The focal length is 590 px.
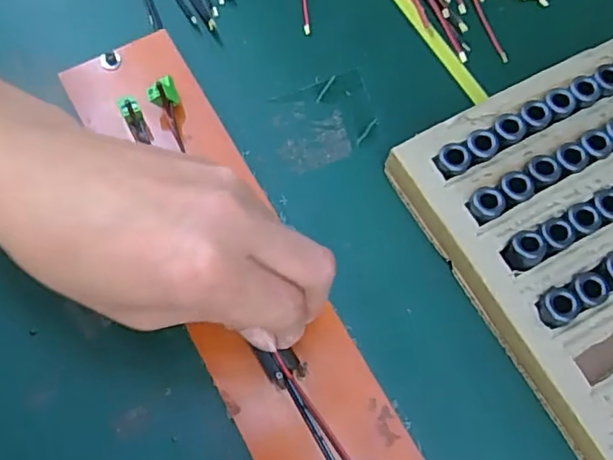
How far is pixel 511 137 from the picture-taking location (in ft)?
1.073

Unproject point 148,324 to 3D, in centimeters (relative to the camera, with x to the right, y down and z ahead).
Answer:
(-6.4, 3.8, 23.7)

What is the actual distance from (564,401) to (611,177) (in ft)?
0.405

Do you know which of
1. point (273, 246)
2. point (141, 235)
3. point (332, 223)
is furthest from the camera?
point (332, 223)

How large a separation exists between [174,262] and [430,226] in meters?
0.164

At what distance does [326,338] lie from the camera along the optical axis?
0.304 meters

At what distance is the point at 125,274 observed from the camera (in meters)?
0.210

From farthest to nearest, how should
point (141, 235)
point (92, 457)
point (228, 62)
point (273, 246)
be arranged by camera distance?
point (228, 62) → point (92, 457) → point (273, 246) → point (141, 235)

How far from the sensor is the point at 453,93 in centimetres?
36.2

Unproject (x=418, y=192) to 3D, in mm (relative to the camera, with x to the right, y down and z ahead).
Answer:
(61, -20, 324)

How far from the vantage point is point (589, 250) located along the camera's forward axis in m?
0.306

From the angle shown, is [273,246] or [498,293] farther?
[498,293]

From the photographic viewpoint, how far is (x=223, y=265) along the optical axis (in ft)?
0.684

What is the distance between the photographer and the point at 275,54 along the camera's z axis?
15.00 inches

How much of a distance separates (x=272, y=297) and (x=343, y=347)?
3.34 inches

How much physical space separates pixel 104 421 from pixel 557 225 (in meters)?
0.252

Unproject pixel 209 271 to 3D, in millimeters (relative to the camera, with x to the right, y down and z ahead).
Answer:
(-34, 15, 206)

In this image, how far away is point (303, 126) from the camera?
0.360 m

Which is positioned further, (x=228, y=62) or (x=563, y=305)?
(x=228, y=62)

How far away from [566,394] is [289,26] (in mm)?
273

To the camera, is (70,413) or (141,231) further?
(70,413)

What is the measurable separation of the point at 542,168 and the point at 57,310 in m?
0.271

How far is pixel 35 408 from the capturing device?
0.294 m
